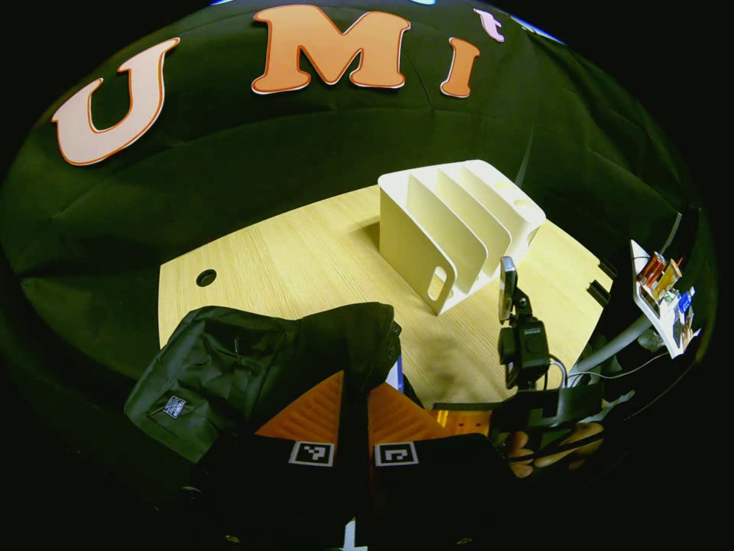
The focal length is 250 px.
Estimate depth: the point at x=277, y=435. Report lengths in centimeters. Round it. 7
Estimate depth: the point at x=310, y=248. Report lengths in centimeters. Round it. 56
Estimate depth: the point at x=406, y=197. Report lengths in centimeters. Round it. 49
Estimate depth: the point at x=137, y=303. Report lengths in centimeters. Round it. 46
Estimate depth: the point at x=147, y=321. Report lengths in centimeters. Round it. 45
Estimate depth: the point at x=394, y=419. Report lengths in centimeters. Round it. 9
